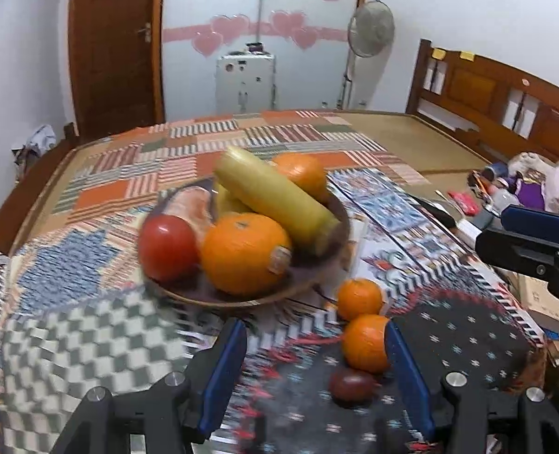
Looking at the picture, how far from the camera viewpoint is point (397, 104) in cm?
169.6

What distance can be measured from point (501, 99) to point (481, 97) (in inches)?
4.79

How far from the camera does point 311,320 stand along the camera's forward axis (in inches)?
7.70

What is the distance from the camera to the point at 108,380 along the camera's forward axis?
15.0 centimetres

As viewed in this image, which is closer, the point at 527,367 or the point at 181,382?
the point at 181,382

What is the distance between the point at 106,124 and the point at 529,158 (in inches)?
120.63

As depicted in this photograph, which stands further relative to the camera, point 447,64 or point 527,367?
point 447,64

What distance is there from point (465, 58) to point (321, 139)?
96.0 centimetres

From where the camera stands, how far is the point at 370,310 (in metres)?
0.174

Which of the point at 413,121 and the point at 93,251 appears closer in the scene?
the point at 93,251

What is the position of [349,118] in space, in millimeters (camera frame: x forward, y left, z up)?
(1322, -333, 549)

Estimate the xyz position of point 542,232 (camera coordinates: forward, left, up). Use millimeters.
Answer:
(118, -158, 1)

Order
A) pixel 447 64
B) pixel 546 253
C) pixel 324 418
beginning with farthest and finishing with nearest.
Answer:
pixel 447 64 > pixel 324 418 > pixel 546 253

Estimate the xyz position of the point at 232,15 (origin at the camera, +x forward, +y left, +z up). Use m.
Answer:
(1.598, 0.388, 1.500)

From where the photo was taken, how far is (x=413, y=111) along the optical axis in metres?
1.533

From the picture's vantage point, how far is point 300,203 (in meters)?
0.212

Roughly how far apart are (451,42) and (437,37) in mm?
120

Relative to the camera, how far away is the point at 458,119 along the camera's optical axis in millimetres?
1230

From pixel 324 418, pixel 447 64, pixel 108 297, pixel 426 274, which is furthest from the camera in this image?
pixel 447 64

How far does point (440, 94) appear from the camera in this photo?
4.258 ft

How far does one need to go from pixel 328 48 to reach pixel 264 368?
92.02 inches

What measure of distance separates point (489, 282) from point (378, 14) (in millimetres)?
1875

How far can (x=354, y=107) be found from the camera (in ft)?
7.028
